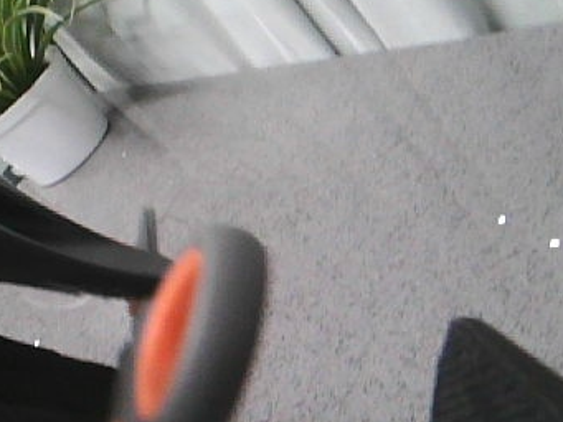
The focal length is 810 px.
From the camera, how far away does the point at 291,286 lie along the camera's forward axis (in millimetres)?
630

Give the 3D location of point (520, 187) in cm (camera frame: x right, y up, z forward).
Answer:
(15.7, 1.6, 55.4)

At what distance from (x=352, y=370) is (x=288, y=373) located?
55 millimetres

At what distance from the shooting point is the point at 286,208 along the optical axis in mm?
715

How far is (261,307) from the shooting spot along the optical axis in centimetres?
13.6

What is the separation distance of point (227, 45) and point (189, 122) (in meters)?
0.11

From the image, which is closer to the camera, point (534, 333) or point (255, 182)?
point (534, 333)

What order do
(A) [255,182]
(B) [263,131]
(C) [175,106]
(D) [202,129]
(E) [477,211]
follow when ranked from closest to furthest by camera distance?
(E) [477,211] → (A) [255,182] → (B) [263,131] → (D) [202,129] → (C) [175,106]

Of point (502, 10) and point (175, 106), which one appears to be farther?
point (175, 106)

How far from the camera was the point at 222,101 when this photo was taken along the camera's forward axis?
981 mm

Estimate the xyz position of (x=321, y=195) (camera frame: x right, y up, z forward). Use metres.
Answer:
(0.033, 0.014, 0.694)

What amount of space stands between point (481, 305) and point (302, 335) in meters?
0.13

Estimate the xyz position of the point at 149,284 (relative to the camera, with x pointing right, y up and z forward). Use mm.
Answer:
(-33, -18, 200)

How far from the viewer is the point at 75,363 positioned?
243 millimetres

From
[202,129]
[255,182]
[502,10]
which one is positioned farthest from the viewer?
[202,129]

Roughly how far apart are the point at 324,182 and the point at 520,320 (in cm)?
26.4

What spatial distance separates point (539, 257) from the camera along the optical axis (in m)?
0.50

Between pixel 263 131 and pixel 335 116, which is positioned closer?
pixel 335 116

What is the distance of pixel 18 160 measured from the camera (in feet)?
3.58

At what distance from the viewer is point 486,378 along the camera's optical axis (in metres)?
0.10

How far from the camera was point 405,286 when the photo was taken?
55.3 cm

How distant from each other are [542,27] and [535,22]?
0.03m

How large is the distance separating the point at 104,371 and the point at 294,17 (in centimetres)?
66.6
